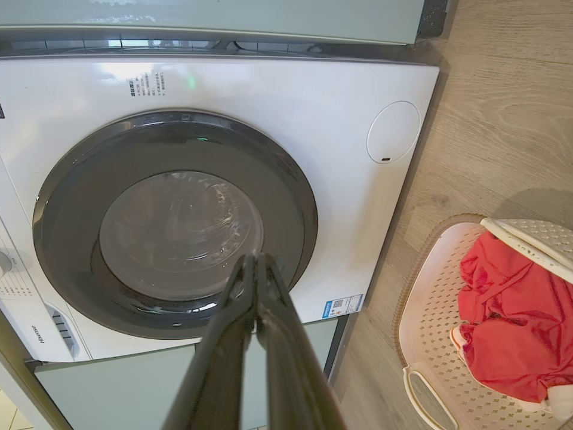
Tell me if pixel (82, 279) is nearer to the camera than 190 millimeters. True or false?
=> False
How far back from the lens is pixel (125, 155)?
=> ~392 millimeters
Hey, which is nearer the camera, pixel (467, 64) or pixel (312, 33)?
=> Pixel (312, 33)
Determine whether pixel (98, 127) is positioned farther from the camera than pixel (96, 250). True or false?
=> False
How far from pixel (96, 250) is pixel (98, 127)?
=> ~214 millimeters
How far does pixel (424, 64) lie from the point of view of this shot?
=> ~530 millimeters
